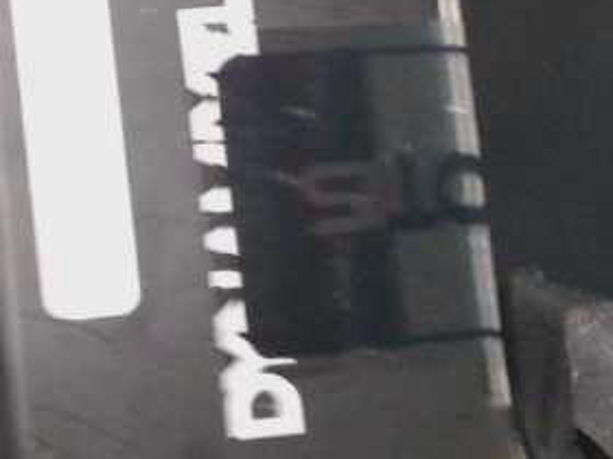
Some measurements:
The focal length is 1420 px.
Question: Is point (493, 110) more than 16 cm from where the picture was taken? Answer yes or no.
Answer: Yes

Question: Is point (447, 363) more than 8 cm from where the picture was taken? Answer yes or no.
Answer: Yes

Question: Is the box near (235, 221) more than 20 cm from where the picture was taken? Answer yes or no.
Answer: No

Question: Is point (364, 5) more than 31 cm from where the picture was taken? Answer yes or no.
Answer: No

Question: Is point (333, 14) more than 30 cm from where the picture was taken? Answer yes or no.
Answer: No

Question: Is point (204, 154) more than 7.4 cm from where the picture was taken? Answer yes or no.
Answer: Yes

